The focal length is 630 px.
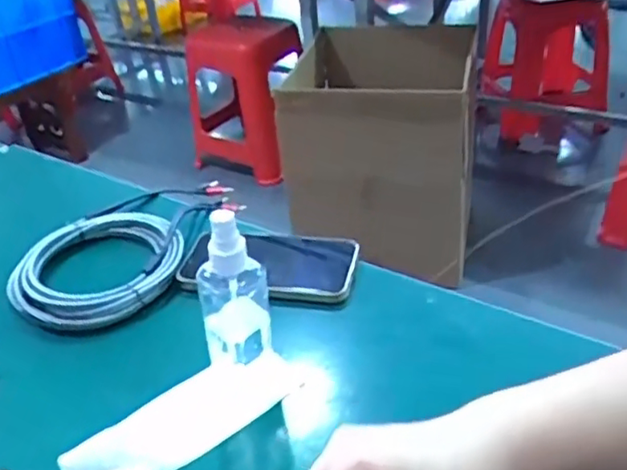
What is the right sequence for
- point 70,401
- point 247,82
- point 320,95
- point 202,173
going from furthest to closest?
point 202,173 → point 247,82 → point 320,95 → point 70,401

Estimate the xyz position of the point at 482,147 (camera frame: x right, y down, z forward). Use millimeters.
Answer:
(535, -277, 1995)

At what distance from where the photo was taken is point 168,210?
65.4 cm

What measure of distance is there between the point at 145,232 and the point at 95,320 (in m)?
0.12

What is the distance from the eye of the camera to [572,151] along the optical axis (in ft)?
6.47

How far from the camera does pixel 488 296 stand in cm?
152.7

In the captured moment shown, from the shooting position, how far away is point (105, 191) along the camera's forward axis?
27.86 inches

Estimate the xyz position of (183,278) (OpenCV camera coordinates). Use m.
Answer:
(-0.111, 0.037, 0.539)

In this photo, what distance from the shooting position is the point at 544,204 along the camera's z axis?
2.03 metres

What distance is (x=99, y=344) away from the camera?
50.5 centimetres

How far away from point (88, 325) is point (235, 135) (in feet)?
6.96

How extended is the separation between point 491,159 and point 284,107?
841 mm

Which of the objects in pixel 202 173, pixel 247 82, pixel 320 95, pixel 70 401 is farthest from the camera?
pixel 202 173

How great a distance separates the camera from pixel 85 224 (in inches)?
24.01

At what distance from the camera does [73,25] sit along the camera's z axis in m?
2.19

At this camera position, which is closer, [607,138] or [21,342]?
[21,342]

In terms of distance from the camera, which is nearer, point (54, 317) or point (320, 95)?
point (54, 317)

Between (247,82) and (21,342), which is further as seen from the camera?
(247,82)

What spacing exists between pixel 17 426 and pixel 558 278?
4.302ft

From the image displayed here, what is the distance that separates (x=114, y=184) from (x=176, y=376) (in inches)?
11.95

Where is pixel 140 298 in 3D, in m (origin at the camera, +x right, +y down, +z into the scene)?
(-0.141, 0.052, 0.515)

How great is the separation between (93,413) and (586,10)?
1679 millimetres

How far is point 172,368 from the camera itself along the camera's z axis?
494 mm
